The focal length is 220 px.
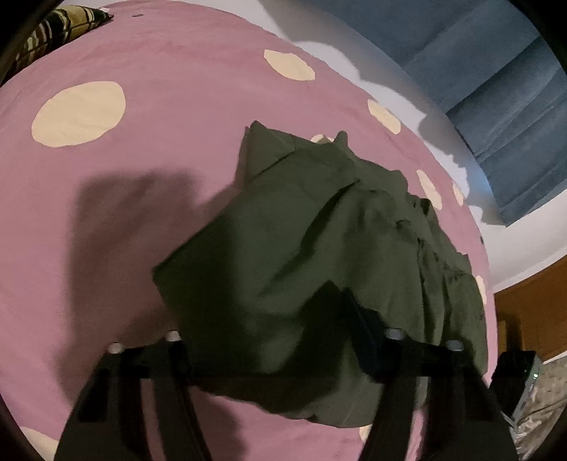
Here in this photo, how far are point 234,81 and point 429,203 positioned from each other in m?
0.348

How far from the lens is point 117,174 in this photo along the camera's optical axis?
4.27 inches

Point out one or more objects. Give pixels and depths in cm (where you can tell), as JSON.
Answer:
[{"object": "pink bedspread", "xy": [159, 159], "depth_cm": 12.9}, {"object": "wooden panel", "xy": [532, 301]}]

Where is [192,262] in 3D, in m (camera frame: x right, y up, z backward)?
(-0.051, -0.013, -0.111)

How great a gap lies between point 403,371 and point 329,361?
5.4 cm

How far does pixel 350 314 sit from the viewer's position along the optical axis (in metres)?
0.103

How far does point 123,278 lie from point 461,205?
79.6 centimetres

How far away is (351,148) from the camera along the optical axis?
10.56 inches

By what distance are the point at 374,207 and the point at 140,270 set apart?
0.567ft

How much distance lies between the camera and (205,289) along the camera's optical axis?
105mm

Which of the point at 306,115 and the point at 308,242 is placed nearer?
the point at 308,242

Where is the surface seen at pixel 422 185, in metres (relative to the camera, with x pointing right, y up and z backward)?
(0.284, 0.108, -0.376)

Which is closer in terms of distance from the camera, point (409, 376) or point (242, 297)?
point (409, 376)

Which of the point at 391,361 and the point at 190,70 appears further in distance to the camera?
the point at 190,70

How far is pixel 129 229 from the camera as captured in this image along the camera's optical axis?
105mm

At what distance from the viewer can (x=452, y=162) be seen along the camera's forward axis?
0.662 m

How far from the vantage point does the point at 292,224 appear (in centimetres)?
13.6

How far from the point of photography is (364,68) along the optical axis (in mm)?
496
